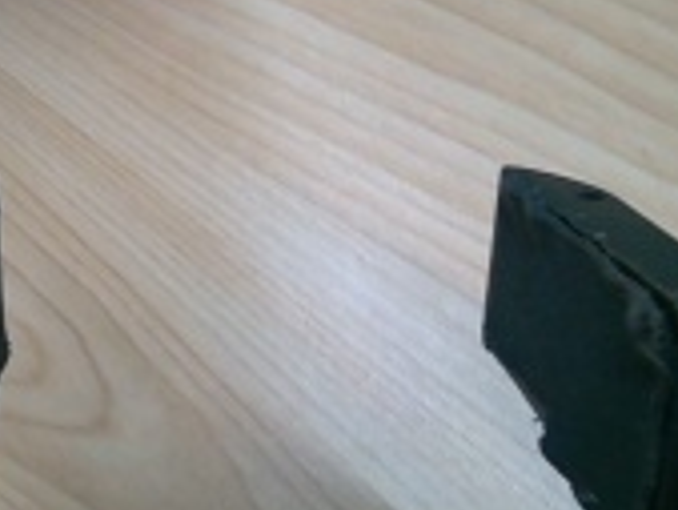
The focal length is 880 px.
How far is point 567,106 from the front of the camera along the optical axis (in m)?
0.183

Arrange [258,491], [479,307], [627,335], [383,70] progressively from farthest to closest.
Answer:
[383,70]
[479,307]
[258,491]
[627,335]

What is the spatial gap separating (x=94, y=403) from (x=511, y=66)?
0.361 ft

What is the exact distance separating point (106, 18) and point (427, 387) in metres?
0.109

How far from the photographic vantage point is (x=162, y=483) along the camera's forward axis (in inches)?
5.16

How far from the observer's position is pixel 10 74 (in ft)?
0.584

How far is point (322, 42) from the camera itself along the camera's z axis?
19.0 centimetres

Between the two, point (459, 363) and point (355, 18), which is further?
point (355, 18)

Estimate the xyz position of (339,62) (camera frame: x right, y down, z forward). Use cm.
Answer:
(0.0, -4.1, 18.6)

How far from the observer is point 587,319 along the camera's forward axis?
3.46 inches

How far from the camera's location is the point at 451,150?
0.174 meters

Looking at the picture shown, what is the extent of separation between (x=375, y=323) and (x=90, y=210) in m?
0.056

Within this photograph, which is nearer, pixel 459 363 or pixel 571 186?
pixel 571 186

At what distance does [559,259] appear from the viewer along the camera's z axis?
9.1cm

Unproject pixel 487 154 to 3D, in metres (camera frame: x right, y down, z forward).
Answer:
(0.028, -0.020, 0.174)

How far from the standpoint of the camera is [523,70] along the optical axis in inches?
7.38

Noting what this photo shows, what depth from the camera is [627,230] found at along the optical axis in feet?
0.290

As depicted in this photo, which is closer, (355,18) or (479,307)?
(479,307)

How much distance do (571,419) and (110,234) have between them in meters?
0.093

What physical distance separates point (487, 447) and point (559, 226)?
0.058m

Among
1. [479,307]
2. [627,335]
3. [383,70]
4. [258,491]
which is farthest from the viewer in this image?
[383,70]

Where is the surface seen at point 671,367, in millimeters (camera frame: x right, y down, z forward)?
(26, 9, 77)

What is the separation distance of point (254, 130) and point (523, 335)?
0.290ft
